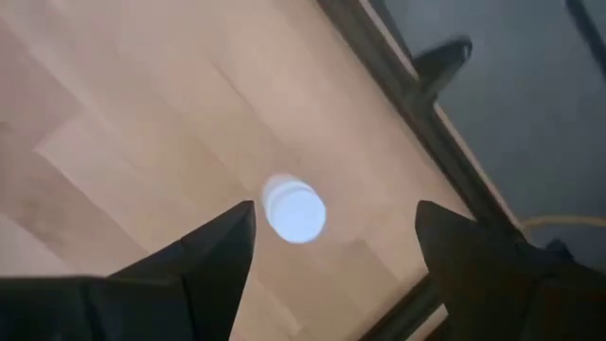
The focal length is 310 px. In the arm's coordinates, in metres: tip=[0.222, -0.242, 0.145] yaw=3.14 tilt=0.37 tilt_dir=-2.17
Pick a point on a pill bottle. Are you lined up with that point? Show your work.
Pill bottle: at (294, 208)
Spot straight below the gripper: (278, 181)
Offset right in the picture ≈ 0.006 m
Offset up in the picture ≈ -0.015 m
Picture right, in the arm's axes = (cos(yaw), sin(yaw)) = (cos(3.14), sin(3.14)) = (-1.000, 0.002)
Picture up, in the arm's axes = (-sin(yaw), cos(yaw)) = (-0.002, -1.000)
Move = offset right × picture right + offset up × picture up = 0.006 × (-1.000, 0.002) + (-0.015) × (-0.002, -1.000) = (-0.006, 0.015) m
Target = tip + move = (0.222, -0.242) + (-0.006, 0.015) = (0.216, -0.227) m
Length of the move = √((-0.006)² + 0.015²) = 0.016 m
Lined up (within 0.02 m)? 0.016 < 0.02, so yes
